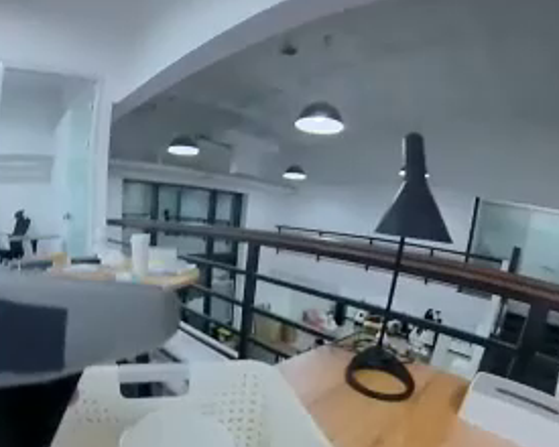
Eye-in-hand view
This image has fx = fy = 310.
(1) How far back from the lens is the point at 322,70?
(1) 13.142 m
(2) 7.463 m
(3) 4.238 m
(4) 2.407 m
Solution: (3)
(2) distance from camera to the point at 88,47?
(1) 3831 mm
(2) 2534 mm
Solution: (2)
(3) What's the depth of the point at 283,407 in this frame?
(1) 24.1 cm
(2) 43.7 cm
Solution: (1)
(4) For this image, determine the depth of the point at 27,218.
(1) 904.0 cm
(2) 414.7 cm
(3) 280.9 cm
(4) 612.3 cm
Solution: (2)
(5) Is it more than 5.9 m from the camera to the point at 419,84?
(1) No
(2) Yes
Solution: (1)
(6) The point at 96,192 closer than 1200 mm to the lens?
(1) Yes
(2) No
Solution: (2)
